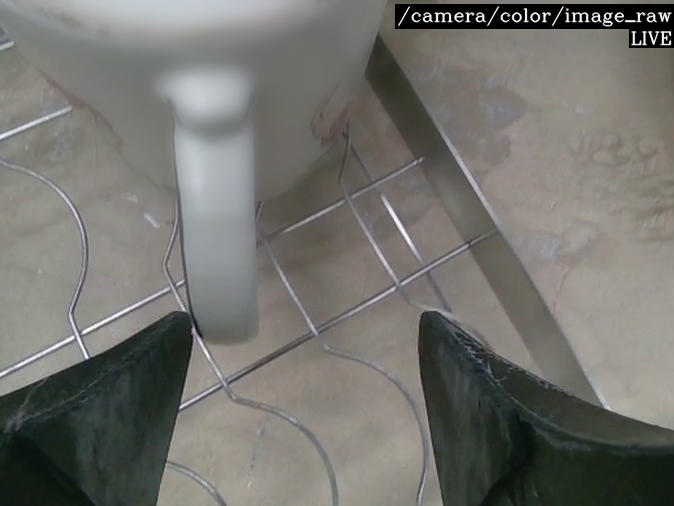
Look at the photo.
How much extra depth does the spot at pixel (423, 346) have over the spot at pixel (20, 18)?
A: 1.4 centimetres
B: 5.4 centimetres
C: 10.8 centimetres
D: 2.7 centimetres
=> B
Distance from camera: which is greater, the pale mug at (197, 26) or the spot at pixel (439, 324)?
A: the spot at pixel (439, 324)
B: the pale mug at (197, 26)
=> A
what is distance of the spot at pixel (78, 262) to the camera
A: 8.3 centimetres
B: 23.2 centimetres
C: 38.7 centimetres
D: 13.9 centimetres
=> B
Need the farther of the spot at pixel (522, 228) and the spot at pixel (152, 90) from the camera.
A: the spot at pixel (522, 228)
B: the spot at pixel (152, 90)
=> A
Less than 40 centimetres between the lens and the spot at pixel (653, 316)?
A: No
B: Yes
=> B
